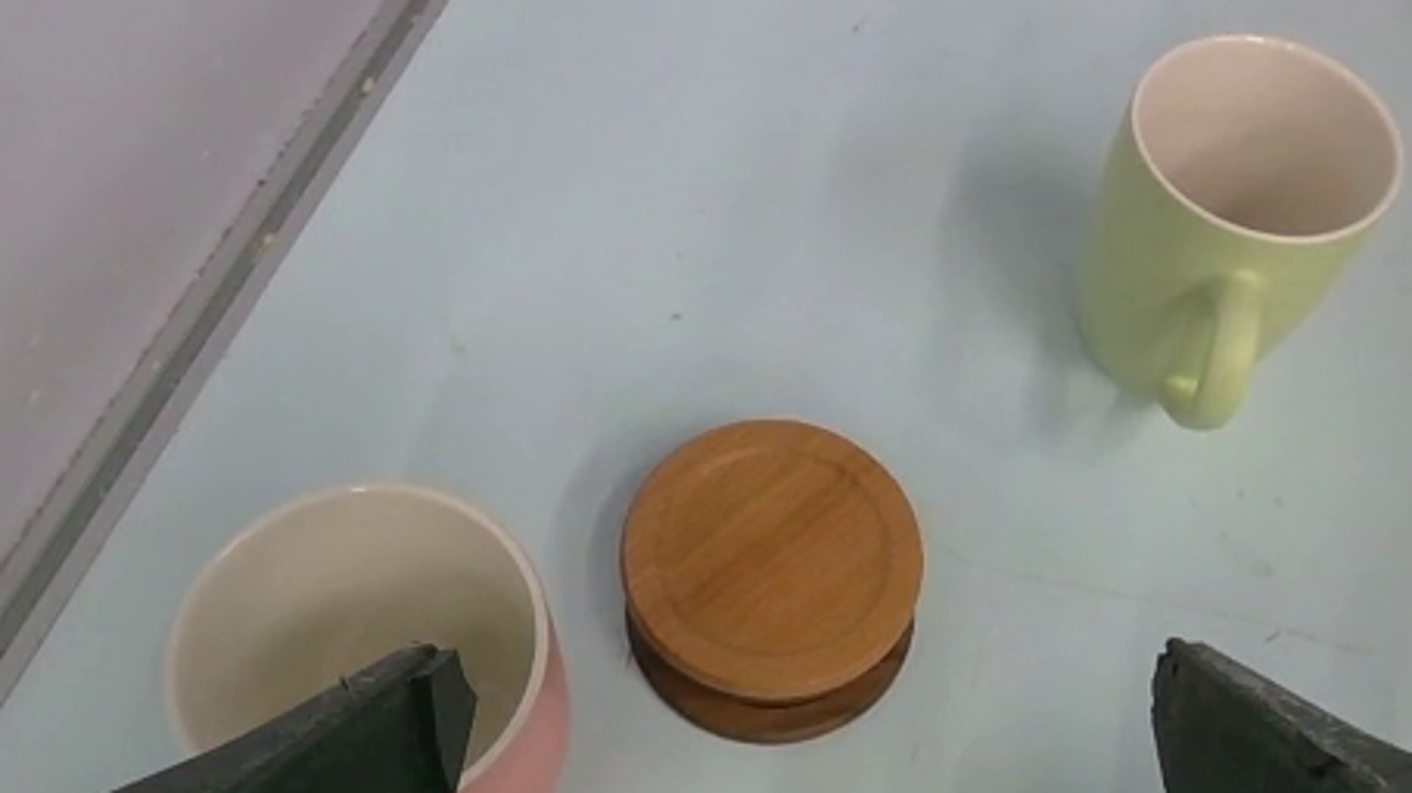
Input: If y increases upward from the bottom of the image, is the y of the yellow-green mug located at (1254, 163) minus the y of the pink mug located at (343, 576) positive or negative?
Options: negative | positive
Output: positive
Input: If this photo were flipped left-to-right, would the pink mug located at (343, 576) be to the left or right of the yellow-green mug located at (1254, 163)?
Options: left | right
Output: right
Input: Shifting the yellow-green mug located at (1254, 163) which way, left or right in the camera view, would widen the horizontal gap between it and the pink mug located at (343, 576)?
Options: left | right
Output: right
